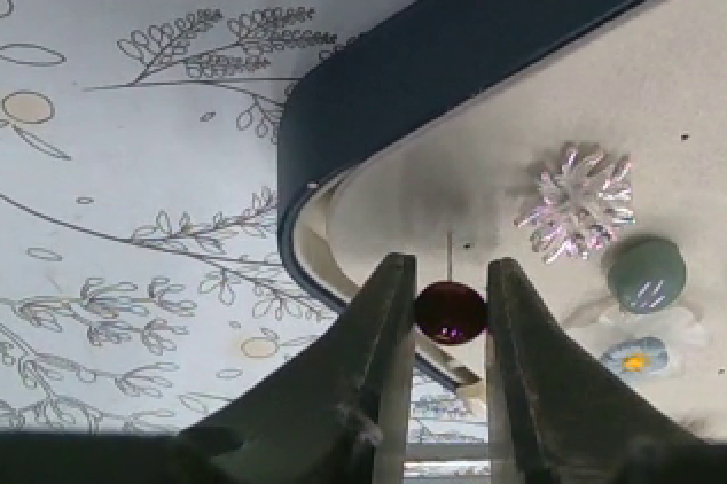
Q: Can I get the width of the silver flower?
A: 2.2 cm
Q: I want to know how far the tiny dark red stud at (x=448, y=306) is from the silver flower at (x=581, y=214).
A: 2.7 cm
